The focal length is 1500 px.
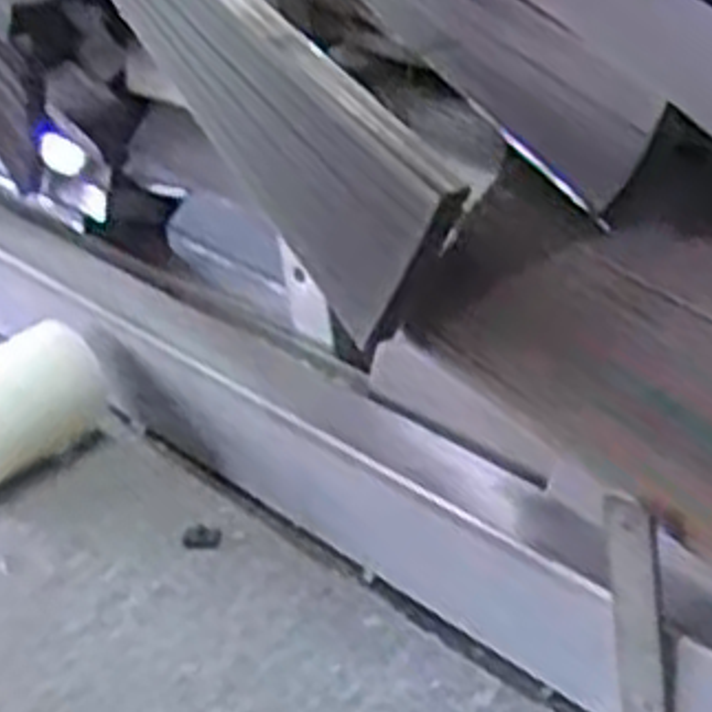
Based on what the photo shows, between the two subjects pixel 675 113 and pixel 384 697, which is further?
pixel 384 697

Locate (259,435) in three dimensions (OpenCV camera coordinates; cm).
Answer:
(-5.8, 4.7, 90.1)

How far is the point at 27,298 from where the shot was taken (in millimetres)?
1072

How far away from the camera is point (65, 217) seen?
1.149m

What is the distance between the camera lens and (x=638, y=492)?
617 mm

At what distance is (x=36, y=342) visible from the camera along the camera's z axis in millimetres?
998

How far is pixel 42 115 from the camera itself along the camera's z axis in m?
1.130

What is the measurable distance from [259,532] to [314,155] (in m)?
0.257

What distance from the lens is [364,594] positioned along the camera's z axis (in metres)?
0.825

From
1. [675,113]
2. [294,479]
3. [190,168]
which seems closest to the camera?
[675,113]

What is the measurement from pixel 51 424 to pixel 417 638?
12.46 inches

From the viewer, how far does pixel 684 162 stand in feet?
2.101

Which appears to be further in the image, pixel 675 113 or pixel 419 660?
pixel 419 660

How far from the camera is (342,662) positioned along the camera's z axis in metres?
0.787

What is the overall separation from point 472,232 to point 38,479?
380 mm

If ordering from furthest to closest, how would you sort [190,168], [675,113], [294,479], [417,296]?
[190,168]
[294,479]
[417,296]
[675,113]

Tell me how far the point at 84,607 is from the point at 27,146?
0.428 m

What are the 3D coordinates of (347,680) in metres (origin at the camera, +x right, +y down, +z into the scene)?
(-0.005, 0.164, 0.775)

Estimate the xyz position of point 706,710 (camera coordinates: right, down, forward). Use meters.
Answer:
(0.150, 0.151, 0.662)

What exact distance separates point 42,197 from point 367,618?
1.624ft

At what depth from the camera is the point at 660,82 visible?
2.053 feet

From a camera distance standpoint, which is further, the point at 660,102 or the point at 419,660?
the point at 419,660

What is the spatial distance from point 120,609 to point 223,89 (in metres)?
0.295
